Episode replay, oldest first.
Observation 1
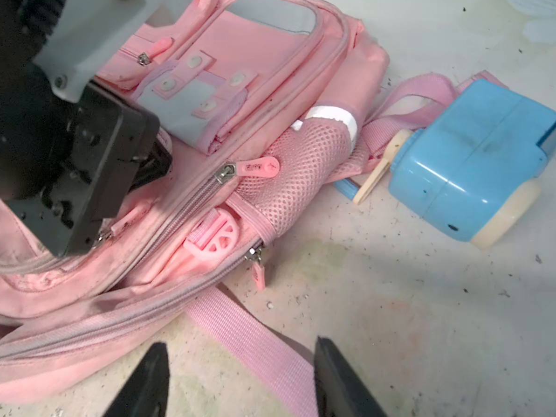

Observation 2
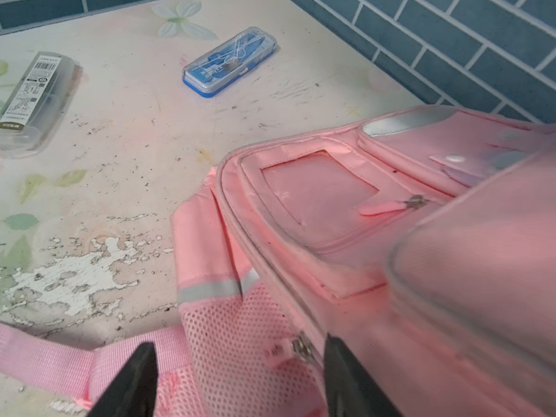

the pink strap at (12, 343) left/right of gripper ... left
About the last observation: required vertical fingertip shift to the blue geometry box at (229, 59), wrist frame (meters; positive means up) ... +0.027
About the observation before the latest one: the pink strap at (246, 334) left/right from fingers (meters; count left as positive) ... -0.009
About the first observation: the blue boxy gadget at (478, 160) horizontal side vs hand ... right
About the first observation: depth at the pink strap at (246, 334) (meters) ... 0.212
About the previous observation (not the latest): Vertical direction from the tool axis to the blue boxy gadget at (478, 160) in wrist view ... up
